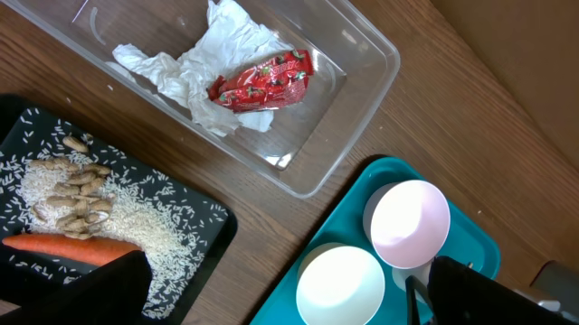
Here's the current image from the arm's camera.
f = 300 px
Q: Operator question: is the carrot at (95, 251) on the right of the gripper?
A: no
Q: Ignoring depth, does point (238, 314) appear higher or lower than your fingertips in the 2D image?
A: In the 2D image, point (238, 314) appears lower than the fingertips.
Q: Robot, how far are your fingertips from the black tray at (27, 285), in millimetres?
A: The fingertips are 383 millimetres from the black tray at (27, 285).
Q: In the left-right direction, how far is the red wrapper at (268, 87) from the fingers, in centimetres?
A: For the red wrapper at (268, 87): 2.4 centimetres to the left.
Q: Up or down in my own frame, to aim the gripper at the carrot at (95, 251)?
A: For pointing at the carrot at (95, 251), the required vertical shift in the end effector's frame is down.
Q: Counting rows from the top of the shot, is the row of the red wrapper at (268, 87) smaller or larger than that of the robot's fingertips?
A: The row number is smaller for the red wrapper at (268, 87).
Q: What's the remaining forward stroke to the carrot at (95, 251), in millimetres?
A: The carrot at (95, 251) is 174 millimetres ahead.
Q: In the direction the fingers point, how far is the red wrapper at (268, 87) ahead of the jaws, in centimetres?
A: Approx. 24.3 centimetres.
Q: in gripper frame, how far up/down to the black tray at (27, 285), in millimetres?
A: The up/down offset of the black tray at (27, 285) from the tool axis, in gripper coordinates, is 192 millimetres down.
